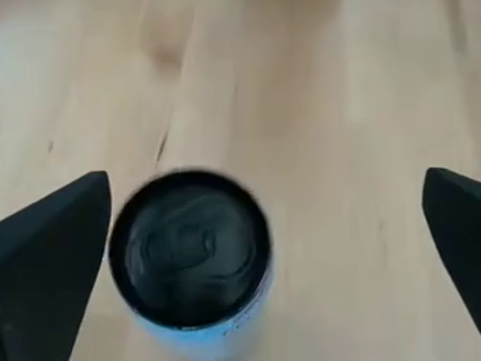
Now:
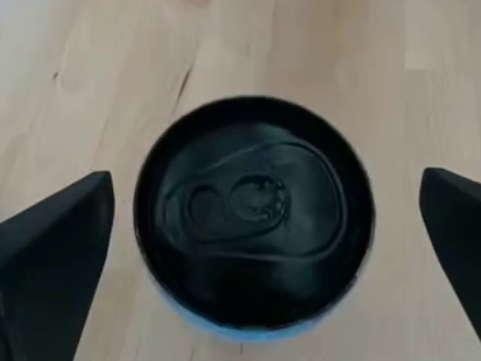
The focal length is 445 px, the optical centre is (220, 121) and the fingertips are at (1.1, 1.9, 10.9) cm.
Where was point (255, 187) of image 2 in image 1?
[191, 233]
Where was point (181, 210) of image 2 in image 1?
[142, 251]
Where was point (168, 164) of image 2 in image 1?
[132, 220]
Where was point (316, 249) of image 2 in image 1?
[234, 272]
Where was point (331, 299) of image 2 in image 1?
[243, 302]
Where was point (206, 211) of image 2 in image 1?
[158, 250]
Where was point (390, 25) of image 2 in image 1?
[334, 84]
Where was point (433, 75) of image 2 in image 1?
[372, 126]
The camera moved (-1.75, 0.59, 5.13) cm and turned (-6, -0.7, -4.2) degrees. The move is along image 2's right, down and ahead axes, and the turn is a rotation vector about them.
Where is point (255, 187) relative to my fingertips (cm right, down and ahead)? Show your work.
Match in image 1: (191, 233)
Lens distortion: small
Corrected for the turn = (191, 233) rotated by (6, 0.7, 4.2) degrees = (191, 182)
Parallax in x = 191 - 255 = -64 px
Pixels from centre = 191 - 220 = -29 px
Depth = (focal length * move right - pixels from centre * move ahead) / parallax = (445 * (-1.75) - (-29) * 5.13) / (-64) = (-778.75 - (-148.77)) / (-64) = -629.98 / (-64) = 9.8 cm
Right of the camera = (x - centre x) * depth / focal length = (255 - 220) * 9.8 / 445 = 0.8 cm
Down from the camera = (y - centre y) * depth / focal length = (187 - 121) * 9.8 / 445 = 1.5 cm
From the fingertips = (right, down, depth) - fingertips = (0.8, 1.5, 9.8) - (1.1, 1.9, 10.9) = (-0.3, -0.4, -1.1) cm
Would closing now pinch that exact spot? yes
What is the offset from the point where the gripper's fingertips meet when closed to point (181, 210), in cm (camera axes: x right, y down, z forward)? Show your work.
Match in image 1: (142, 251)
Lens distortion: small
Corrected for the turn = (142, 251) rotated by (6, 0.7, 4.2) degrees = (142, 196)
Parallax in x = 142 - 181 = -39 px
Pixels from centre = 142 - 220 = -78 px
Depth = (focal length * move right - pixels from centre * move ahead) / parallax = (445 * (-1.75) - (-78) * 5.13) / (-39) = (-778.75 - (-400.14)) / (-39) = -378.61 / (-39) = 9.7 cm
Right of the camera = (x - centre x) * depth / focal length = (181 - 220) * 9.7 / 445 = -0.9 cm
Down from the camera = (y - centre y) * depth / focal length = (210 - 121) * 9.7 / 445 = 1.9 cm
From the fingertips = (right, down, depth) - fingertips = (-0.9, 1.9, 9.7) - (1.1, 1.9, 10.9) = (-2.0, 0.0, -1.2) cm
Would closing now pinch that exact spot? yes
